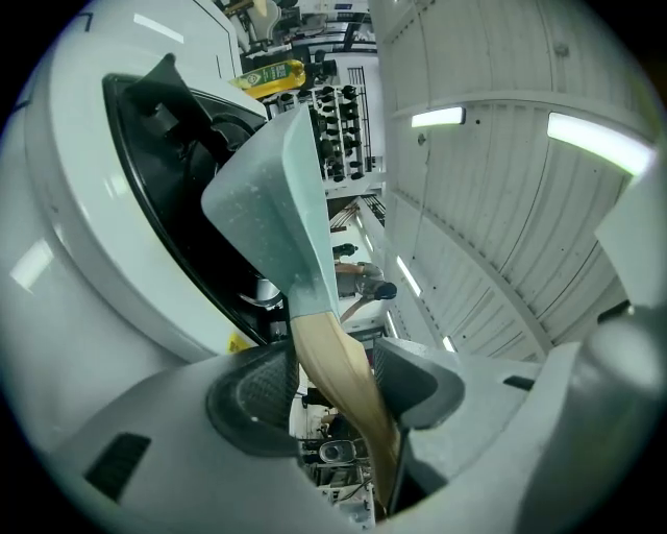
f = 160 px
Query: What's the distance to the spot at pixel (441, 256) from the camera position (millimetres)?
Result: Maybe 2547 millimetres.
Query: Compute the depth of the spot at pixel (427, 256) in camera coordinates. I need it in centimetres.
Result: Depth: 298.4 centimetres.
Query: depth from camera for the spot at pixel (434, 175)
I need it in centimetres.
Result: Close to 224.7 centimetres.
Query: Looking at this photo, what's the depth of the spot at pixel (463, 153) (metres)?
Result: It's about 1.494 metres away.
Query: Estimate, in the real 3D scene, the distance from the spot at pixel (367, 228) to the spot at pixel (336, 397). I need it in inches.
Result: roughly 200.1 inches
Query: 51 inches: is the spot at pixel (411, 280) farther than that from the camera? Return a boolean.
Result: true
